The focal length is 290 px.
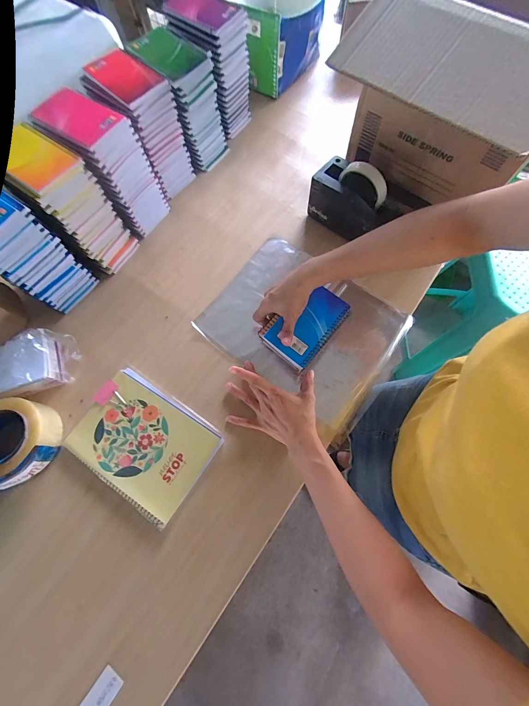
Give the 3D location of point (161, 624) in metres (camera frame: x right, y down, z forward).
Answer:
(-0.150, 0.396, 0.425)

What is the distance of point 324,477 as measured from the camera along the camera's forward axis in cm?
39.5

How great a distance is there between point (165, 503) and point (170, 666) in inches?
8.18

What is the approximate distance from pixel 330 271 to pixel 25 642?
2.282ft

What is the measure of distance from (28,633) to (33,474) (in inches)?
8.54

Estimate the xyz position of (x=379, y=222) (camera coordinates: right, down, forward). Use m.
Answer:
(0.219, -0.250, 0.557)

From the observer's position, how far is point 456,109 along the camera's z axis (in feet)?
1.14

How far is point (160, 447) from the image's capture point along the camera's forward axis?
488 mm

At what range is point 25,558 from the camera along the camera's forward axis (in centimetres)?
44.8

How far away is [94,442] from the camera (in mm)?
490

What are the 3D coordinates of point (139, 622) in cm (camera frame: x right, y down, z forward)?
(-18.4, 39.6, 42.9)

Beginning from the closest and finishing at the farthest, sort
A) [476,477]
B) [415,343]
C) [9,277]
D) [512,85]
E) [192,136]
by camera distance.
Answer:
[476,477] < [512,85] < [9,277] < [192,136] < [415,343]

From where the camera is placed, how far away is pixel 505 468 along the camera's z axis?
7.23 inches

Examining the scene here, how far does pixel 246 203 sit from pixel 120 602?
0.78 m

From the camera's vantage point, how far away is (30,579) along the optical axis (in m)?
0.44

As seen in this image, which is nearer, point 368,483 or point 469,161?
point 469,161

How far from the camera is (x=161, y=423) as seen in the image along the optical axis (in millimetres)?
501

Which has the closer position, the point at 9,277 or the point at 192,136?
the point at 9,277

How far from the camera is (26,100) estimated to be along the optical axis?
618mm

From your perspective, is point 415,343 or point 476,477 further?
point 415,343

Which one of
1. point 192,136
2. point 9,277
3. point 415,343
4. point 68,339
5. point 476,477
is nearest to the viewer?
point 476,477

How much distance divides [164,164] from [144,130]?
7.9cm

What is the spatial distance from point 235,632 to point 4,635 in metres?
1.14
